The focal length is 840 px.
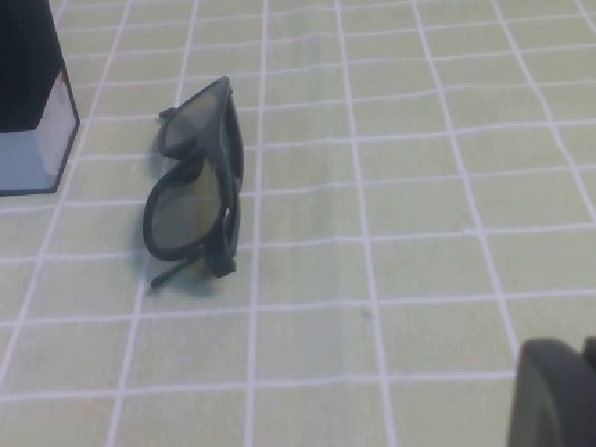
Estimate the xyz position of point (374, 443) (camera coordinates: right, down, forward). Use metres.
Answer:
(0.025, 0.072, 0.275)

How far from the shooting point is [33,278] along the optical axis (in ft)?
1.176

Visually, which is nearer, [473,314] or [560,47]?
[473,314]

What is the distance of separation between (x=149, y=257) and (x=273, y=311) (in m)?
0.069

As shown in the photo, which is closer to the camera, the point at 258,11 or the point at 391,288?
the point at 391,288

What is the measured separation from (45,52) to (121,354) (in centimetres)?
18.3

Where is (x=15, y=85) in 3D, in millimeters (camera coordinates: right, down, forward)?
(-141, -69, 420)

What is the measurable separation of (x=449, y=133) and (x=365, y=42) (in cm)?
11.4

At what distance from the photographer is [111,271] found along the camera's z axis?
0.358 m

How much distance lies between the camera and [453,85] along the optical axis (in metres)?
0.448

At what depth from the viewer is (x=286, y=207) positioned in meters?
0.380

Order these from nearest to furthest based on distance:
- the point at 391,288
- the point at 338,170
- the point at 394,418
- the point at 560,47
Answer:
1. the point at 394,418
2. the point at 391,288
3. the point at 338,170
4. the point at 560,47

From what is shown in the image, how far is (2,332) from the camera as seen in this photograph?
0.335m

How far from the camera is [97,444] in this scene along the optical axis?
285 mm

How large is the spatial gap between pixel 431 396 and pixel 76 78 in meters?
0.312

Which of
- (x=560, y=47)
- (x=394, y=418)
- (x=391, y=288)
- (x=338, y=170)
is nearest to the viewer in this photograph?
(x=394, y=418)

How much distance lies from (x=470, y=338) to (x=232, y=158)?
156 mm

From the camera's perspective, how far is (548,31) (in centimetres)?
49.0

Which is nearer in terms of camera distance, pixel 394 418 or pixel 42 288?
pixel 394 418

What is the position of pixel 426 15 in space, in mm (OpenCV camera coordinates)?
(78, -127, 525)

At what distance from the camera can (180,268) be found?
0.353m

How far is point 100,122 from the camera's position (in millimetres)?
457

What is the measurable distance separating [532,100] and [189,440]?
25.1 centimetres
